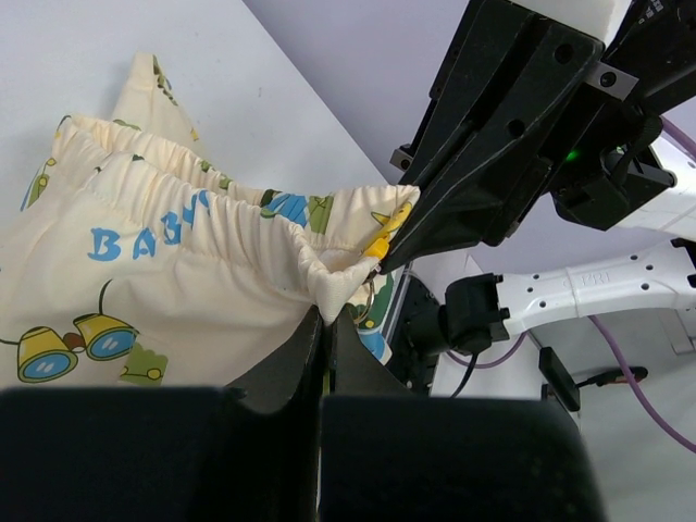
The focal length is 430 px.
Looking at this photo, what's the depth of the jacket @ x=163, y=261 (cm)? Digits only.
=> 18.9
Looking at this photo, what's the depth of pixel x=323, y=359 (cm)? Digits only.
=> 9.6
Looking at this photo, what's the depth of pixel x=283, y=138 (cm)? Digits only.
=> 57.1
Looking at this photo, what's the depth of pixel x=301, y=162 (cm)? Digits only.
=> 58.1
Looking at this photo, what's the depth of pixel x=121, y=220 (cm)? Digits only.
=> 19.8
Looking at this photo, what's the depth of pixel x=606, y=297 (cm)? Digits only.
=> 45.2
